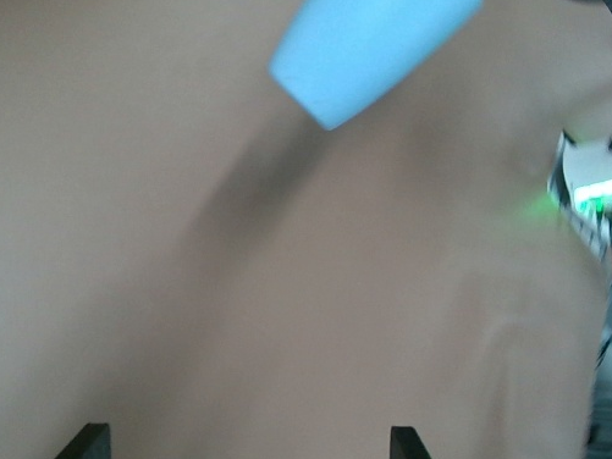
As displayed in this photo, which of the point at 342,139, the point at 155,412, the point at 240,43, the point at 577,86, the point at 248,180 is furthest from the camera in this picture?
the point at 577,86

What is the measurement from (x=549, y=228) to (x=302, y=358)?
0.63m

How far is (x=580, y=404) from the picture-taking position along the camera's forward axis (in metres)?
0.86

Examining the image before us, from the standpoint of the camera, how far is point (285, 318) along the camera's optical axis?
0.56m

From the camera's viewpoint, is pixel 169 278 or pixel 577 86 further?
pixel 577 86

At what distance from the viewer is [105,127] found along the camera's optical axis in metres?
0.49

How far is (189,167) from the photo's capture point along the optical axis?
0.54m

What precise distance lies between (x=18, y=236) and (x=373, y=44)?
1.184ft

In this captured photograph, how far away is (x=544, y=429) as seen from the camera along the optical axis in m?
0.79

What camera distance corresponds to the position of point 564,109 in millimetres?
1098

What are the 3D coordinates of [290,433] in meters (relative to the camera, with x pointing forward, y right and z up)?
(0.527, -0.018, -0.234)

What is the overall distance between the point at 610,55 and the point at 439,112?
2.627ft

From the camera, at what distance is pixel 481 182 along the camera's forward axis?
0.85 m

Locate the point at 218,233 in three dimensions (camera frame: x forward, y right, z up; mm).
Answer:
(538, -101, -5)

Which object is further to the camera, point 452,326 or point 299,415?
point 452,326

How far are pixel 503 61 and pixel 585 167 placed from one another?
0.27 m

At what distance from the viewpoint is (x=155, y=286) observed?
19.00 inches

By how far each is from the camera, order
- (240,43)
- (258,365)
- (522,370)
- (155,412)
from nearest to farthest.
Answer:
1. (155,412)
2. (258,365)
3. (240,43)
4. (522,370)

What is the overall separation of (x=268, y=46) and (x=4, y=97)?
334 millimetres

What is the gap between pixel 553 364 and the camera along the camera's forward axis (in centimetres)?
84.5

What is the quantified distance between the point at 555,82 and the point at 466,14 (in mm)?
996

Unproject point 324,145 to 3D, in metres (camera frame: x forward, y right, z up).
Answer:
(0.662, 0.024, 0.115)

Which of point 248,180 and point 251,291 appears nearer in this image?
point 251,291
